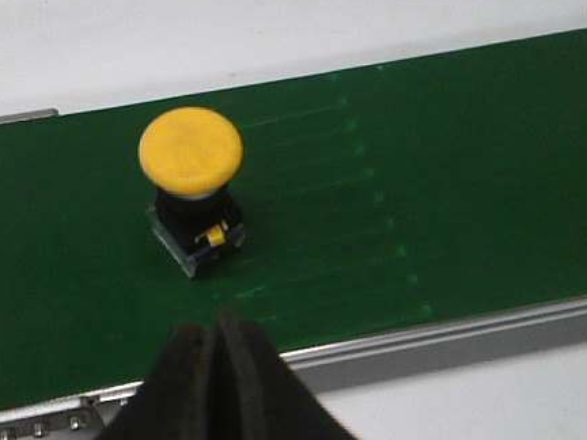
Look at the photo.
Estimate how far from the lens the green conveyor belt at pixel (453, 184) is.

32.1 centimeters.

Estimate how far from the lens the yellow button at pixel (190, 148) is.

24.5 centimeters.

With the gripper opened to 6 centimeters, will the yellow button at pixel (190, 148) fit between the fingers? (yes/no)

Yes.

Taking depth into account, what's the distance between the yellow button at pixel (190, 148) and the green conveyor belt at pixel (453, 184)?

14.5 centimeters.

